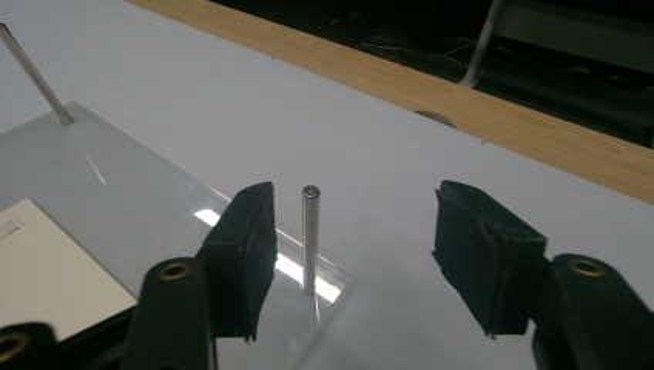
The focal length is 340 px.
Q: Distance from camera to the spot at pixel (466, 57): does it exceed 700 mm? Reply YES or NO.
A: YES
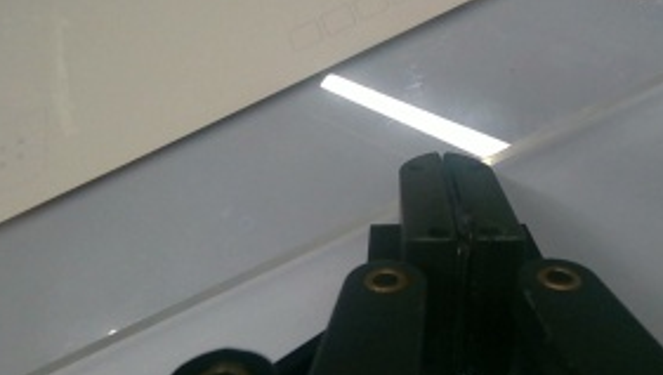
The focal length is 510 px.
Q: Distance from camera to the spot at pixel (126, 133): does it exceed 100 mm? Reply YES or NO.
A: YES
